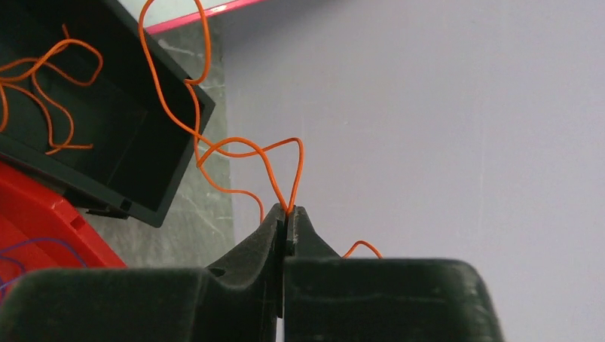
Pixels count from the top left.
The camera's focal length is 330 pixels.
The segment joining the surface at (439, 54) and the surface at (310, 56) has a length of fourteen centimetres.
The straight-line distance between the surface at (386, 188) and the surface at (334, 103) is eleven centimetres.
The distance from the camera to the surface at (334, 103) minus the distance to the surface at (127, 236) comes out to six centimetres.
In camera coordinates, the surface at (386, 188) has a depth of thirty-five centimetres.
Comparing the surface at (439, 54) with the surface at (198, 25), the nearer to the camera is the surface at (439, 54).
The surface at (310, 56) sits thirty-seven centimetres from the camera.
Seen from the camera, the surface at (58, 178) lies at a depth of eighteen centimetres.
